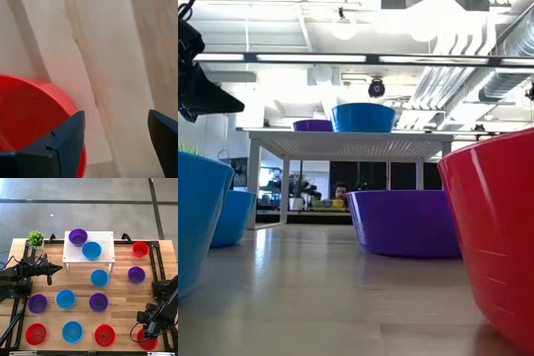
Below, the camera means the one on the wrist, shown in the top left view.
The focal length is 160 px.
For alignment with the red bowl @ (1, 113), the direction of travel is left.
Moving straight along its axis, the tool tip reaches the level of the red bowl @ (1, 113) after 5.2 centimetres.
